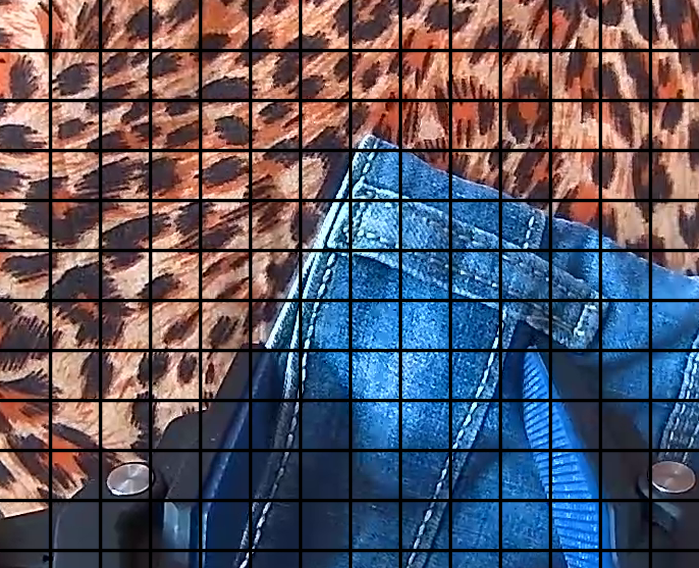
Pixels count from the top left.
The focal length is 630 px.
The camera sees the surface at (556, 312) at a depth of 12 cm.
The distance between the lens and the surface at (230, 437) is 9 cm.
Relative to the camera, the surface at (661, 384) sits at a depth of 12 cm.
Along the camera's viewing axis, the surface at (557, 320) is 12 cm out.
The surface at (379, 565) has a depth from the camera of 12 cm.
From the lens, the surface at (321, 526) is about 12 cm away.
